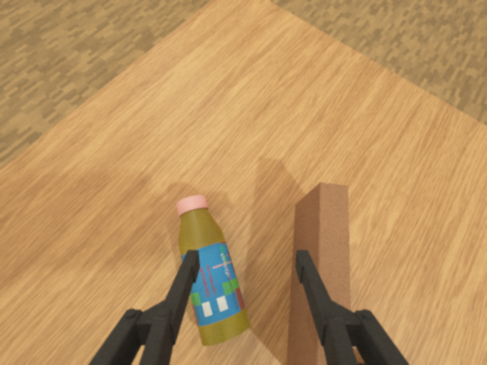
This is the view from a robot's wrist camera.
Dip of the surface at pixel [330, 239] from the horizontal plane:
0°
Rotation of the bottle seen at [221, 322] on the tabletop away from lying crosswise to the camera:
72°
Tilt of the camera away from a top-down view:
19°
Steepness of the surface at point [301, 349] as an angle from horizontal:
90°
